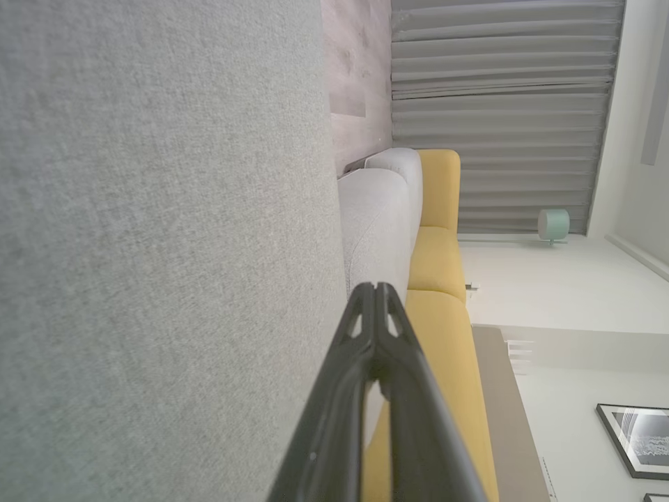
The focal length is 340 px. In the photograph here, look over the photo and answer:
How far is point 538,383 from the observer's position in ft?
5.86

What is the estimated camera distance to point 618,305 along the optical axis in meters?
1.98

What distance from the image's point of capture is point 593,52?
2869 mm

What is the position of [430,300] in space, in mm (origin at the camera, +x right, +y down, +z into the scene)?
(477, 245, 1648)

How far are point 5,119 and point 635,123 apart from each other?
13.848 ft

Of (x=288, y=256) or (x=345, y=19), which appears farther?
(x=345, y=19)

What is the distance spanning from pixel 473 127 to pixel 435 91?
0.52m

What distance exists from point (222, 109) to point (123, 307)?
113 mm

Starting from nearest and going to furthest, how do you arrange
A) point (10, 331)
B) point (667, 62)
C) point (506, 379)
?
1. point (10, 331)
2. point (506, 379)
3. point (667, 62)

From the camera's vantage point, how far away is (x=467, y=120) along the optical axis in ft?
10.96

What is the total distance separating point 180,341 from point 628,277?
3.21 metres

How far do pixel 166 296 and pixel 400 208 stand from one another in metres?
1.14

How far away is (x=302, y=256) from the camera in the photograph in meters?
0.29

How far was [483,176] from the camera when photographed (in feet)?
11.37

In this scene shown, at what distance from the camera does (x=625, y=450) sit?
1306mm

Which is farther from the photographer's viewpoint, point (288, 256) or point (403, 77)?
point (403, 77)

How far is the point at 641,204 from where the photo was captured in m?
2.85

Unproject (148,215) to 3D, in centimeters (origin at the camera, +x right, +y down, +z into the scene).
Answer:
(-7.5, -1.4, 14.5)

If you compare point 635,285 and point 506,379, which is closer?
point 506,379

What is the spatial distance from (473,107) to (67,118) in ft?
12.32

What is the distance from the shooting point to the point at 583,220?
3358mm

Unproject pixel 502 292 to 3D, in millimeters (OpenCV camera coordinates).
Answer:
(1197, 294, 2298)

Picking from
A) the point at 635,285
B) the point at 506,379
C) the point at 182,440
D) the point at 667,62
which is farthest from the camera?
the point at 667,62
